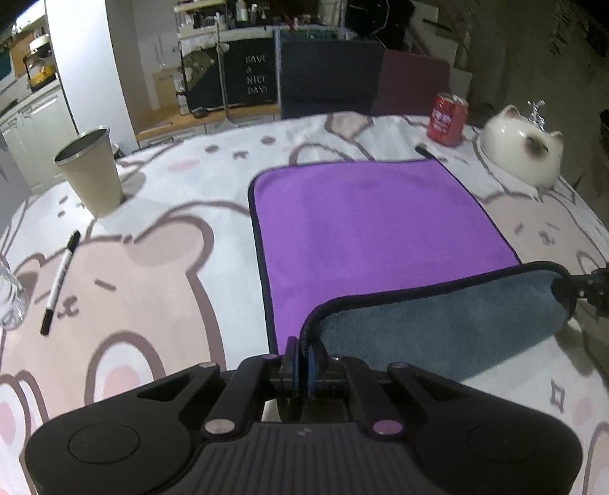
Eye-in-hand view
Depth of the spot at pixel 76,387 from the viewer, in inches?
The spot at pixel 76,387 sits about 6.9 in away.
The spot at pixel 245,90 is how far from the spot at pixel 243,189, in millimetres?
1716 mm or so.
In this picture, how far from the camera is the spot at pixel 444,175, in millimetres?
I'd say 354 mm.
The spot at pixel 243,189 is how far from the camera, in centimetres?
Depth: 32.4 cm.
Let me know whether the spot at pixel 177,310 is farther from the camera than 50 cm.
No.
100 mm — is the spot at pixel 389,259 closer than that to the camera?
No.
